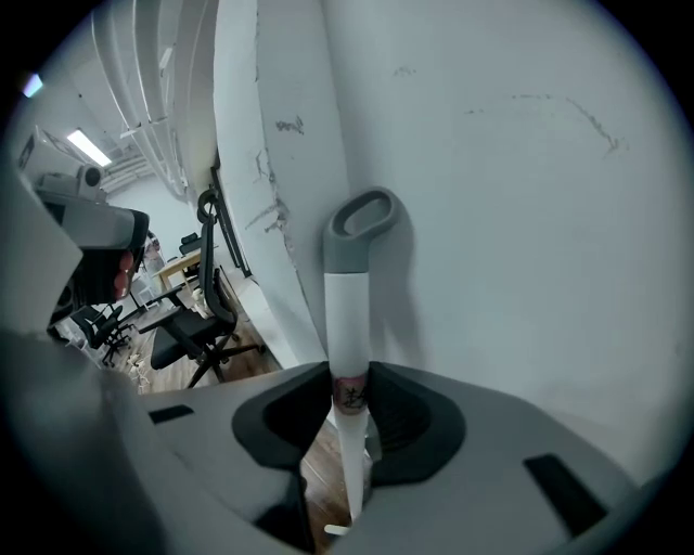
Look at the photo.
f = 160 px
### Point (x=297, y=143) is how far from the camera (millimeters)?
Approximately 72 mm.

### Tell me if the broom near (x=348, y=313) is nearer to the camera than 200 mm. Write 1 for yes and 0 for no.
1

### Find the difference in distance from the camera, point (x=356, y=416) versus point (x=300, y=381). Use millimeters.
Approximately 22 mm.

### Please tell me the depth of point (x=352, y=291) as seen from the camera. Use millimeters.
Approximately 84 mm.

### How far apart, point to point, are the broom near (x=348, y=313) and point (x=356, y=416) (millimeters)?
Approximately 82 mm.

### Estimate the distance between the camera and point (x=277, y=198). Use millimeters.
Approximately 79 mm.

